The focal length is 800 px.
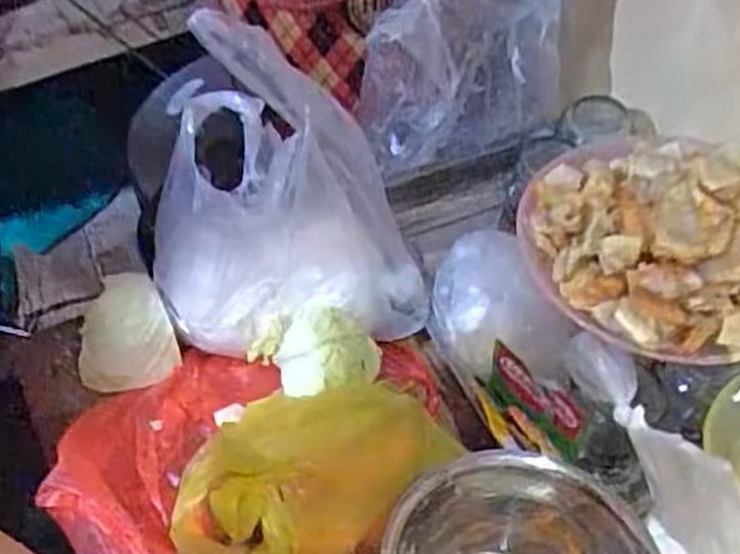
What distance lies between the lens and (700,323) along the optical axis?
55.5 centimetres

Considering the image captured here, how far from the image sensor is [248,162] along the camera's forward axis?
0.556 metres

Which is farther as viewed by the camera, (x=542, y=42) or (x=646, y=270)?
(x=542, y=42)

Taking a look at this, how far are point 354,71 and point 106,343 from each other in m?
0.384

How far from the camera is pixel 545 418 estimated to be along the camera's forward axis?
60.1 centimetres

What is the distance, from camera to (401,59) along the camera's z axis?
74.7 centimetres

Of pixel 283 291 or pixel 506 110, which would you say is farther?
pixel 506 110

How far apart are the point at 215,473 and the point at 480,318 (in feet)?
0.812

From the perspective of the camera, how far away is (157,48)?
1.163 metres

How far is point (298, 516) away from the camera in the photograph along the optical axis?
0.538 m

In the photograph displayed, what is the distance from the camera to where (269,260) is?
624 millimetres

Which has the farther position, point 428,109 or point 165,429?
point 428,109

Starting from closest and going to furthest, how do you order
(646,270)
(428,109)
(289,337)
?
(646,270), (289,337), (428,109)

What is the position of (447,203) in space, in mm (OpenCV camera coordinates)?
(73, -67, 815)

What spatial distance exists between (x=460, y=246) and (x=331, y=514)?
25.9cm

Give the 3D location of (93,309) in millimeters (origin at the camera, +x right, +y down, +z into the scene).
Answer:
(-225, 27, 638)

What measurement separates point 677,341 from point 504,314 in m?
0.130

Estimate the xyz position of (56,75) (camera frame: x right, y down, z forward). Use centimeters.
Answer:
(-44.7, -28.1, 116.6)

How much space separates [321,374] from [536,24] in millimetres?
382

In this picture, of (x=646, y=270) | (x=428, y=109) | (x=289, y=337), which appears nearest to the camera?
(x=646, y=270)

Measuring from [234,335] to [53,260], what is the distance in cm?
96.8

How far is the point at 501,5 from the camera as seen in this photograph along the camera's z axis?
77.2cm

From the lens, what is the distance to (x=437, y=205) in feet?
2.654
